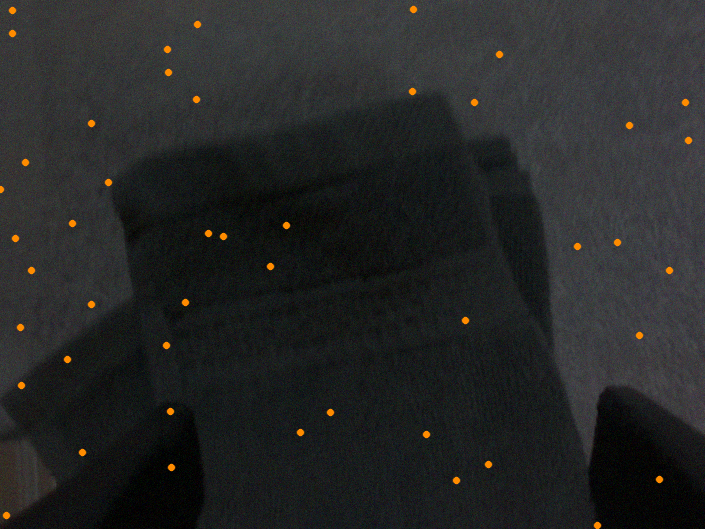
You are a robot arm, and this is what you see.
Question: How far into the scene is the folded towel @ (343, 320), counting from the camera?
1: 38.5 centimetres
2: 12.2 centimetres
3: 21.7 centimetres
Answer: 3

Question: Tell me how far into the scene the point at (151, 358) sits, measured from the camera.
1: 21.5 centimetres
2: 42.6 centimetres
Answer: 1

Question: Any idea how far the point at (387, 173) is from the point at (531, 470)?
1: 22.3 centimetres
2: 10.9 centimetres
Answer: 2

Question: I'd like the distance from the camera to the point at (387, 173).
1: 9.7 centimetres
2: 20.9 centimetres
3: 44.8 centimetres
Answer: 2

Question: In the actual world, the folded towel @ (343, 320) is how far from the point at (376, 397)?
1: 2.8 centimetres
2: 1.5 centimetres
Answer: 1

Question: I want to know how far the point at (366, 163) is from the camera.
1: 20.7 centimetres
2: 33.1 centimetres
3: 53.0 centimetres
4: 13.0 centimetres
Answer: 1

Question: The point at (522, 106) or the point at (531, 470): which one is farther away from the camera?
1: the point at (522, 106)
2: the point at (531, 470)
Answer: 1

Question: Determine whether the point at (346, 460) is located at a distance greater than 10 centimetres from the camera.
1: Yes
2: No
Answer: 1

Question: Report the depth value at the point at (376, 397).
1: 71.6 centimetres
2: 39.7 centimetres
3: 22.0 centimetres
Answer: 3

